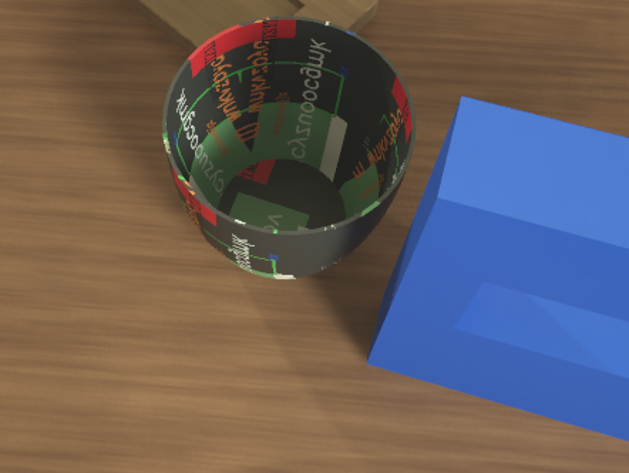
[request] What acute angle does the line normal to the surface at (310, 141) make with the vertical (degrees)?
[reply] 70°
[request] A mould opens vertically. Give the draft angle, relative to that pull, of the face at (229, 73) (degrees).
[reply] 6°
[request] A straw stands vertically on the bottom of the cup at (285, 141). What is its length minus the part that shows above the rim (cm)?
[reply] 6 centimetres
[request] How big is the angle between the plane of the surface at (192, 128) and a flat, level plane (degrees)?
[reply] 81°
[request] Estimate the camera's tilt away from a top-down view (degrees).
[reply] 24°
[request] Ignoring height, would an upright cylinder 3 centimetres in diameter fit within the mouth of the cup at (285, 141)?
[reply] Yep
